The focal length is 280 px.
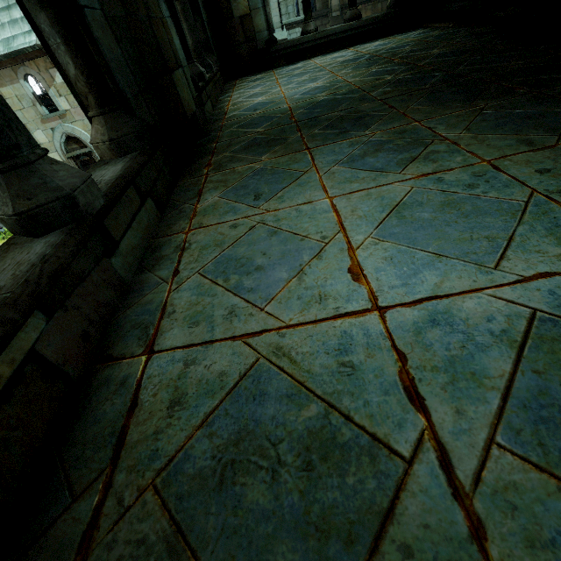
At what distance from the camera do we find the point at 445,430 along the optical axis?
684mm

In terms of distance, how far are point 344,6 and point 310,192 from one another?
904 inches

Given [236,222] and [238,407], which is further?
[236,222]

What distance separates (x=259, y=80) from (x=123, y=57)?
15.4 ft

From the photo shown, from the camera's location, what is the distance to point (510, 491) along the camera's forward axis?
58 centimetres

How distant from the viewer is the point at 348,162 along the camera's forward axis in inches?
75.6

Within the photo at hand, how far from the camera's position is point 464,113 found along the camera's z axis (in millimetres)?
2107

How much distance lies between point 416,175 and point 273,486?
1.63 metres

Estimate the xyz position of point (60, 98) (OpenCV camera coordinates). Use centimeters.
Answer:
(-1235, -1019, 1572)

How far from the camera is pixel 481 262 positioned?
3.41 ft

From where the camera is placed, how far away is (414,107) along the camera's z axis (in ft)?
8.05

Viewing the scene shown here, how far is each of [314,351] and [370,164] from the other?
1.42 metres

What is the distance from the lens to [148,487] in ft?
2.41

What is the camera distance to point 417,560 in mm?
542

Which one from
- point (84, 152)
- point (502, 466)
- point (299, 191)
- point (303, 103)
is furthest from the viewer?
point (84, 152)

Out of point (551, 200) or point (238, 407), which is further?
point (551, 200)

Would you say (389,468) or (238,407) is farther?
(238,407)

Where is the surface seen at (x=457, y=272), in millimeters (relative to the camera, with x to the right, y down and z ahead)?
(649, -31, 1030)

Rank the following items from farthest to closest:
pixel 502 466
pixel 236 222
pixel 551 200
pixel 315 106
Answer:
pixel 315 106 > pixel 236 222 > pixel 551 200 > pixel 502 466

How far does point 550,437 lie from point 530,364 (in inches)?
7.4

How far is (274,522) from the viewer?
0.63m

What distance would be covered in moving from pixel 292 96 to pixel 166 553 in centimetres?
452

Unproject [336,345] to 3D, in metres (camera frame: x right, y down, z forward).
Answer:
(0.18, 0.21, 0.92)
